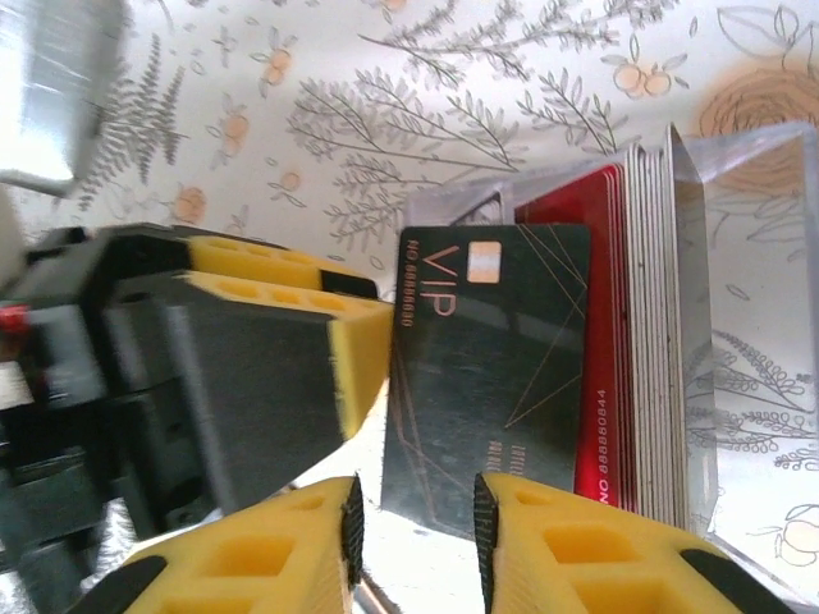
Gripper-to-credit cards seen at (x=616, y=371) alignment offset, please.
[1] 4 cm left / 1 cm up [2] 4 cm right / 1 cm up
2
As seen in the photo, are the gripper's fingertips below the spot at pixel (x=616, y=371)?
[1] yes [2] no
1
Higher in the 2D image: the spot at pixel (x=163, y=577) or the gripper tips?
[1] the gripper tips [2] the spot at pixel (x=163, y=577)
1
